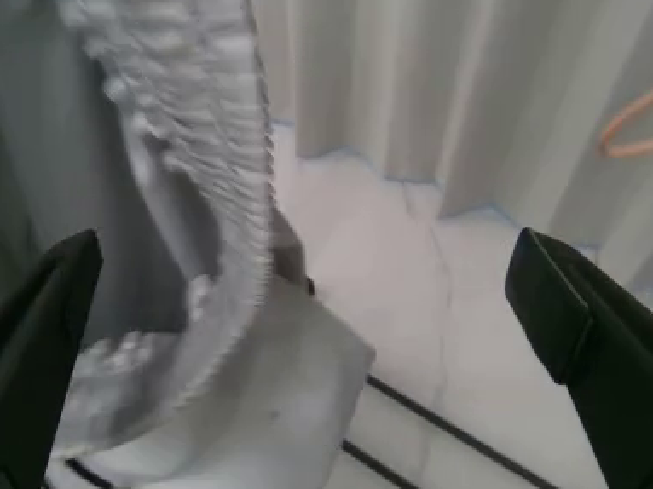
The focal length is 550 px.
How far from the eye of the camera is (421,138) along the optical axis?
53.60 inches

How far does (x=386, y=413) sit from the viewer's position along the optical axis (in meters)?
1.070

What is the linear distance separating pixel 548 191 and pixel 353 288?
1.512 feet

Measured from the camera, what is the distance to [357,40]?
128.5 cm

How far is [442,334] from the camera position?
118.8cm

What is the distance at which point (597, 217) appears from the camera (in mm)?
1224

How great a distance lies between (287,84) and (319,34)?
0.739ft

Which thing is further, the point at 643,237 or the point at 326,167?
the point at 326,167

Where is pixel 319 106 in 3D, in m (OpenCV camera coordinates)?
(-0.021, -0.351, 1.417)

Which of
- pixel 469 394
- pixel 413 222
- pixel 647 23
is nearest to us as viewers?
pixel 647 23

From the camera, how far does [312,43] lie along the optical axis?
4.237ft

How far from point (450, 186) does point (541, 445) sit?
58.1cm

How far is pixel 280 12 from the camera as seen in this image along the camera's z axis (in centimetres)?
132.0

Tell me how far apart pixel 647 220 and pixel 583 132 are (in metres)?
0.229

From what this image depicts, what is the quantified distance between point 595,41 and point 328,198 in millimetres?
669

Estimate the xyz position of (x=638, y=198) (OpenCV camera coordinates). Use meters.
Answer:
(0.606, -0.090, 1.149)

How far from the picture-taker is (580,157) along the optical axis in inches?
43.67

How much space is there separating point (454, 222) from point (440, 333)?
1.045 feet

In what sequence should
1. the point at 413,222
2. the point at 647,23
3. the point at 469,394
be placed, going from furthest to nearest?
the point at 413,222 > the point at 469,394 > the point at 647,23

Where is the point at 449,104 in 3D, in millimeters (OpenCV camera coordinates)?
(269, -313, 1277)

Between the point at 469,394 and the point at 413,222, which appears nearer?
the point at 469,394

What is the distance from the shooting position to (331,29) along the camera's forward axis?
1268 mm

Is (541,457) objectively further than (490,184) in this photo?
No
